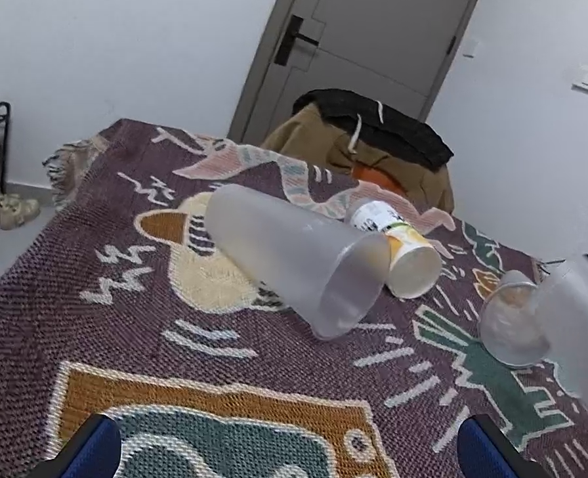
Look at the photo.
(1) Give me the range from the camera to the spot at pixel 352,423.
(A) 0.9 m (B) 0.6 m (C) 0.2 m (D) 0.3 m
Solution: C
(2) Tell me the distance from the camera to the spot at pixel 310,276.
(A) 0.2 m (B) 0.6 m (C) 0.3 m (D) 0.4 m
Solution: C
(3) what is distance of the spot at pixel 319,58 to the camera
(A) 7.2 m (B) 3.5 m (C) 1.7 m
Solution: C
